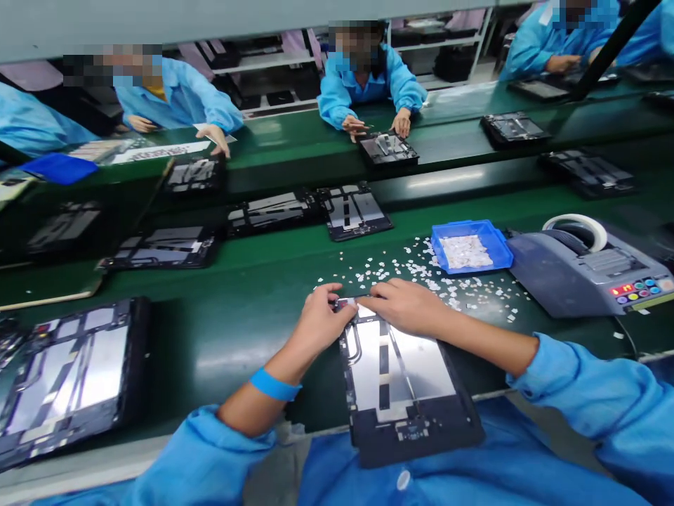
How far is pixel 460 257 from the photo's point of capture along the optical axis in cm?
44.0

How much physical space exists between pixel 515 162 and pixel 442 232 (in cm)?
44.5

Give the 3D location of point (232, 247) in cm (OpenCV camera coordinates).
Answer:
(-24.9, -1.7, 59.1)

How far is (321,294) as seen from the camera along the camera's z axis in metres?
0.37

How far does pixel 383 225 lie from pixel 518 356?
1.321 ft

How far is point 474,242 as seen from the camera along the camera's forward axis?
1.506 ft

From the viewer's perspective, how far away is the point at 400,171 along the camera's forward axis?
26.45 inches

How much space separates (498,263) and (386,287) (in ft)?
0.89

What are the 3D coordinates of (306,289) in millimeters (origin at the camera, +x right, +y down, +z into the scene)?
(-59, 99, 473)

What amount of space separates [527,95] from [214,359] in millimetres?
1558

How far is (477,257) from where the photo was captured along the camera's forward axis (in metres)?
0.43

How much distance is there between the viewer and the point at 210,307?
0.50 m

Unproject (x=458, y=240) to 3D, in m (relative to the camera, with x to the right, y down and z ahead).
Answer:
(0.276, -0.038, 0.471)

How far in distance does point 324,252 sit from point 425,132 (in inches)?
30.65

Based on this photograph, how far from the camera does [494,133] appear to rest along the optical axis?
2.221ft

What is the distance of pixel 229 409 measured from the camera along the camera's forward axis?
0.889 feet

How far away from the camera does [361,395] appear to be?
305 millimetres

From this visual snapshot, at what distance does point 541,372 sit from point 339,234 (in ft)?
1.51
